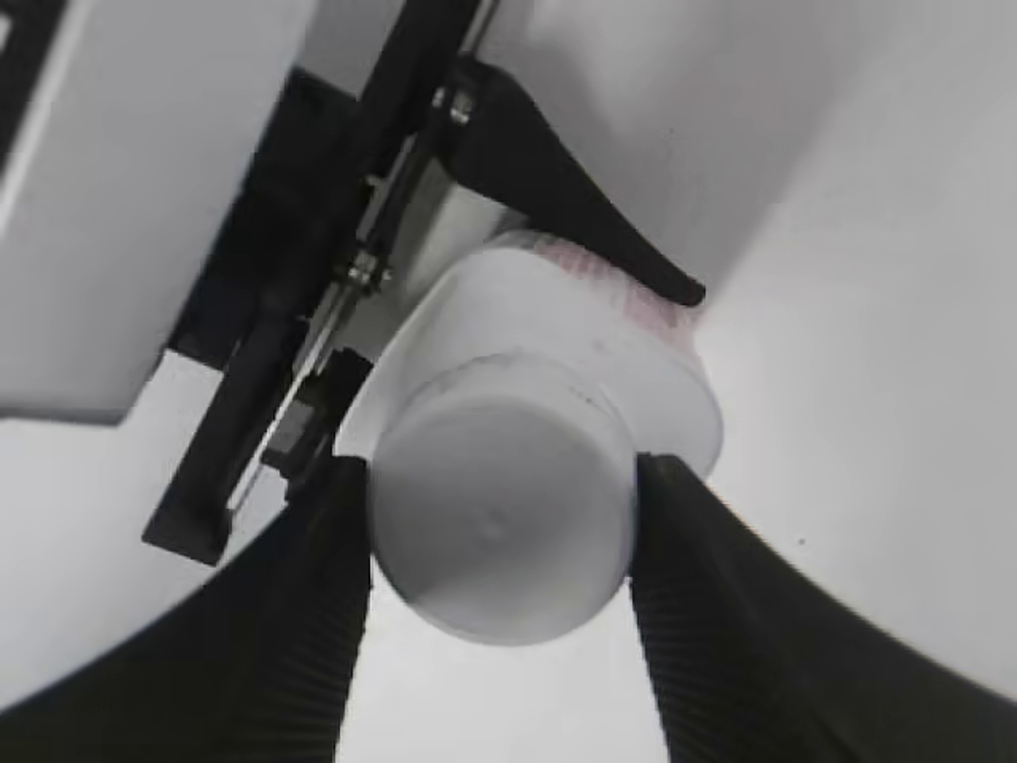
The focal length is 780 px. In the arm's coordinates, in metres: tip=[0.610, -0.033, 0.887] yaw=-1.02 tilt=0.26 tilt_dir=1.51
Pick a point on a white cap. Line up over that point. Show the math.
White cap: pixel (496, 517)
Where the gripper would land: (505, 515)
Offset right in the image: about 0.001 m
Offset up in the image: about 0.008 m
Image right, in the arm's axes = (cos(yaw), sin(yaw)) = (cos(-1.02), sin(-1.02)) = (0.523, -0.852)
Image up, in the arm's axes = (-sin(yaw), cos(yaw)) = (0.852, 0.523)
Move = offset right * image right + offset up * image up = 0.001 * (0.523, -0.852) + 0.008 * (0.852, 0.523) = (0.007, 0.003) m
Goal = tip + move = (0.610, -0.033) + (0.007, 0.003) = (0.617, -0.030) m
Length of the move = sqrt(0.007^2 + 0.003^2) = 0.008 m
Already lined up (within 0.02 m)? 0.008 < 0.02, so yes
